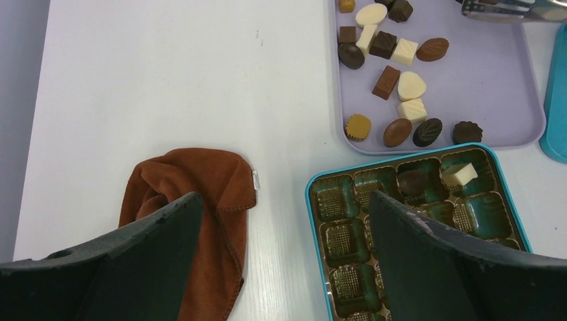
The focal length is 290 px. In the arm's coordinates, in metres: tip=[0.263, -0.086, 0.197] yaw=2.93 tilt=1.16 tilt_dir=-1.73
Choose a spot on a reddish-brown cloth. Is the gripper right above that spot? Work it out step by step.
Reddish-brown cloth: at (209, 172)
Going straight down, the gripper lands at: (305, 222)
Error right in the picture ≈ -0.113 m
Error up in the picture ≈ 0.060 m
Picture right, in the arm's axes = (cos(yaw), sin(yaw)) = (cos(2.93), sin(2.93)) = (-0.978, 0.210)
Picture up, in the arm's axes = (-sin(yaw), cos(yaw)) = (-0.210, -0.978)
Move = error right · picture right + error up · picture up = -0.113 · (-0.978, 0.210) + 0.060 · (-0.210, -0.978) = (0.098, -0.082) m
Target = tip + move = (0.263, -0.086) + (0.098, -0.082) = (0.361, -0.168) m
Distance to move = √(0.098² + (-0.082)²) = 0.128 m
Lined up (within 0.02 m)? 0.128 ≥ 0.02, so no
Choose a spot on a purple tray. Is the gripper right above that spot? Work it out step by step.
Purple tray: at (481, 91)
Going straight down, the gripper lands at: (305, 222)
Error right in the picture ≈ 0.210 m
Error up in the picture ≈ 0.144 m
Picture right, in the arm's axes = (cos(yaw), sin(yaw)) = (cos(2.93), sin(2.93)) = (-0.978, 0.210)
Picture up, in the arm's axes = (-sin(yaw), cos(yaw)) = (-0.210, -0.978)
Move = error right · picture right + error up · picture up = 0.210 · (-0.978, 0.210) + 0.144 · (-0.210, -0.978) = (-0.236, -0.097) m
Target = tip + move = (0.263, -0.086) + (-0.236, -0.097) = (0.027, -0.183) m
Distance to move = √((-0.236)² + (-0.097)²) = 0.255 m
Lined up (within 0.02 m)? 0.255 ≥ 0.02, so no
